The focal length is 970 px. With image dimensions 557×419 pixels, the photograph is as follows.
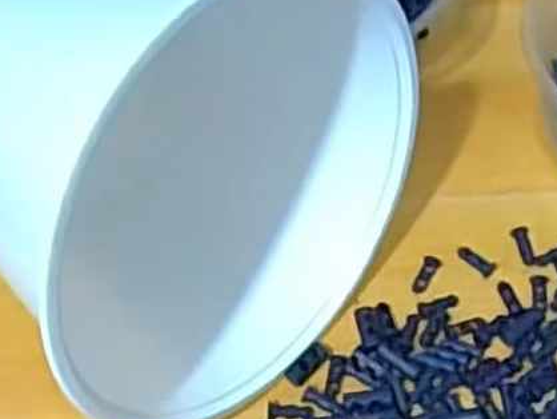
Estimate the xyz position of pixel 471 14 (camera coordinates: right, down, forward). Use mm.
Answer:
(96, -98, 501)

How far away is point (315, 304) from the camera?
384 millimetres

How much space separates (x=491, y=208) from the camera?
0.427 m

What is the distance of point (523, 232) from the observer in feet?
1.369

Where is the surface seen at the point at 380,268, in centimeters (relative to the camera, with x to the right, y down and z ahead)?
(4.2, 2.5, 40.7)

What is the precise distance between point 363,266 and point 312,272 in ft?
0.066

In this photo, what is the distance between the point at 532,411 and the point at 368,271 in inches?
3.30

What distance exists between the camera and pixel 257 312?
38.1 cm

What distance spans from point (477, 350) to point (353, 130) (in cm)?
9.9

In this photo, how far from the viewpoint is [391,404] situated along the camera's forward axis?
0.371 meters

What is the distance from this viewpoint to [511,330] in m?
0.392

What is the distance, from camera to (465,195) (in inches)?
17.02

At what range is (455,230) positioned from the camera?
16.57 inches

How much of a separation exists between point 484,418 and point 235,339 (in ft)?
0.322

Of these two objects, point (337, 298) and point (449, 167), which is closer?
point (337, 298)

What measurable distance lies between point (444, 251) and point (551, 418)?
0.269 ft

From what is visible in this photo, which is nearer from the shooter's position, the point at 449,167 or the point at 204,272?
the point at 204,272

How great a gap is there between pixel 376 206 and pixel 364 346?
0.055m

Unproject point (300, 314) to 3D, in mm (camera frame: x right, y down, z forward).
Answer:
(9, 41, 382)

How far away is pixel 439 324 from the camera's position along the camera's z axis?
393mm
